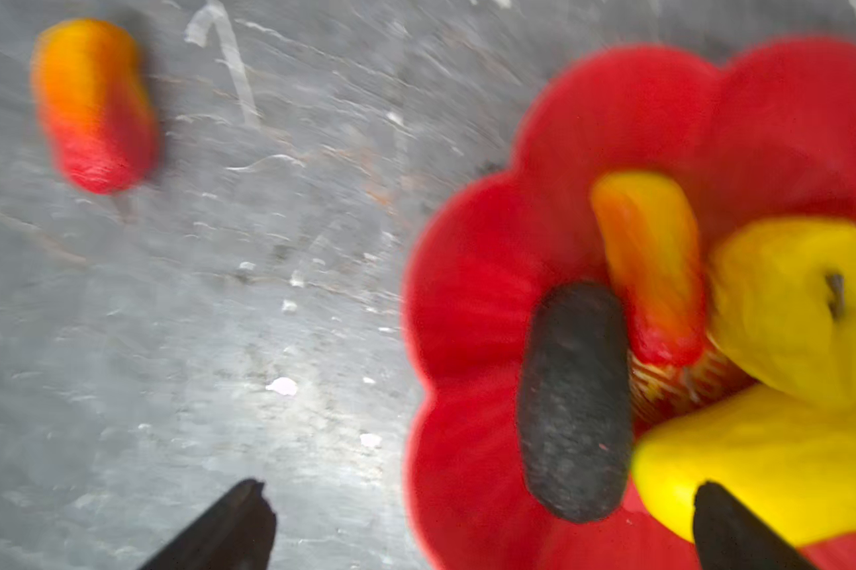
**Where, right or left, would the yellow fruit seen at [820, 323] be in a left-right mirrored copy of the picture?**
left

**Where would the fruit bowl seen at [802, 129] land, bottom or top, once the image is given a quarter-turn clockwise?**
bottom

